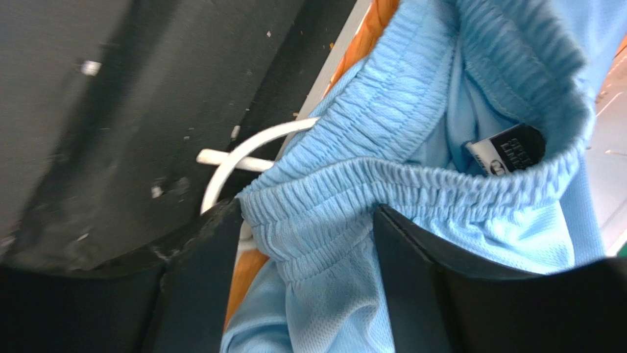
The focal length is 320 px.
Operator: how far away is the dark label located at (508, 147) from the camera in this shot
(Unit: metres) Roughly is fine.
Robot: Close to 0.15 metres.
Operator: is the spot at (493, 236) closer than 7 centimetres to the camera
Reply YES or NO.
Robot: NO
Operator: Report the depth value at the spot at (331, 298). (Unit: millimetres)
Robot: Roughly 142 millimetres from the viewpoint.
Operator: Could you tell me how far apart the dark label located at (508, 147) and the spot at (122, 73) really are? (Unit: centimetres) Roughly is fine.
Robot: Best guess: 17 centimetres.
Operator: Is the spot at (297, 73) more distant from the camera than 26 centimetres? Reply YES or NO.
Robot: NO
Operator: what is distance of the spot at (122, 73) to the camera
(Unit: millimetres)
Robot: Maybe 122 millimetres.
